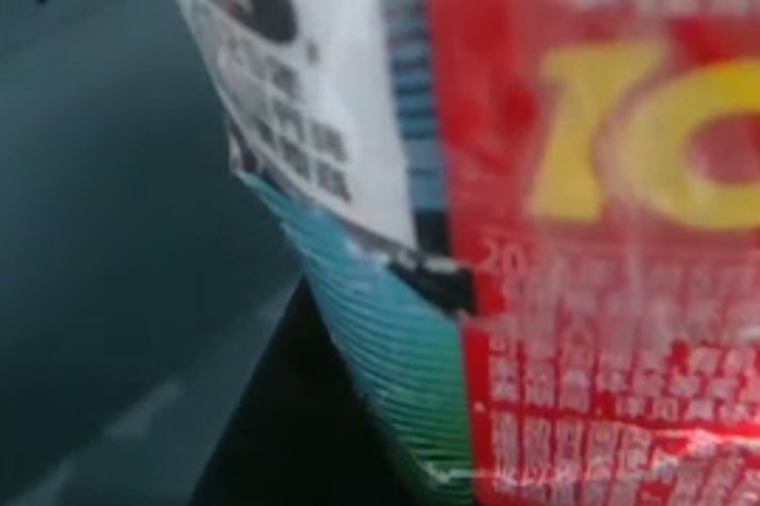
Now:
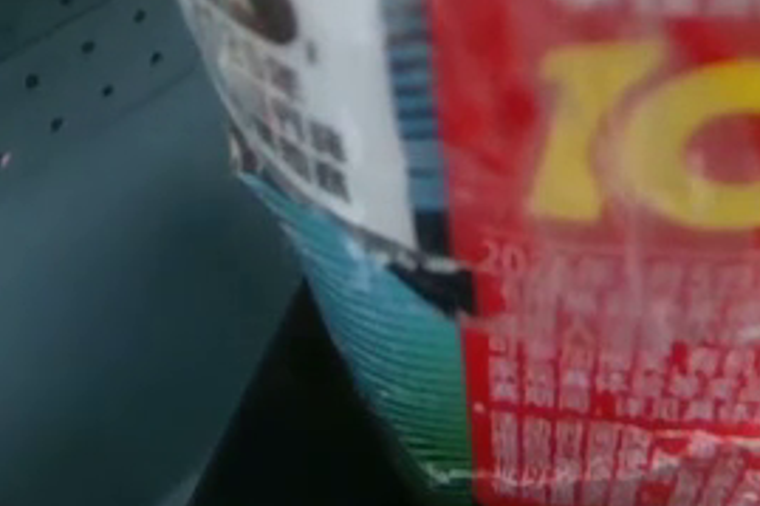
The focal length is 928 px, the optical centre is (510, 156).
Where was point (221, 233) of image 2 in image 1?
[217, 127]
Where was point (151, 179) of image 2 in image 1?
[142, 66]
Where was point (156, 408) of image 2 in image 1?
[145, 302]
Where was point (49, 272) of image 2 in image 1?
[30, 154]
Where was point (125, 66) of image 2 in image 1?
out of view
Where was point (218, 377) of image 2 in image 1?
[212, 274]
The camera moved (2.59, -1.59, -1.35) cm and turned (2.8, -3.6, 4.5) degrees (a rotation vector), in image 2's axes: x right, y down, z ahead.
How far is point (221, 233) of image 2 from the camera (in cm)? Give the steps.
Match in image 1: (217, 127)
Lens distortion: small
With the camera's turn undone = (217, 127) rotated by (-2.8, 3.6, -4.5) degrees = (280, 193)
Parallax in x = 280 - 221 = 59 px
Pixels from centre = 280 - 510 = -230 px
Depth = (focal length · move right - pixels from centre · move ahead) / parallax = (928 · 2.59 - (-230) · (-1.35)) / 59 = (2403.52 - 310.5) / 59 = 2093.02 / 59 = 35.5 cm
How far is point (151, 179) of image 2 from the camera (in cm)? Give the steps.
Match in image 1: (142, 66)
Lens distortion: small
With the camera's turn undone = (142, 66) rotated by (-2.8, 3.6, -4.5) degrees = (205, 139)
Parallax in x = 205 - 151 = 54 px
Pixels from centre = 205 - 510 = -305 px
Depth = (focal length · move right - pixels from centre · move ahead) / parallax = (928 · 2.59 - (-305) · (-1.35)) / 54 = (2403.52 - 411.75) / 54 = 1991.77 / 54 = 36.9 cm
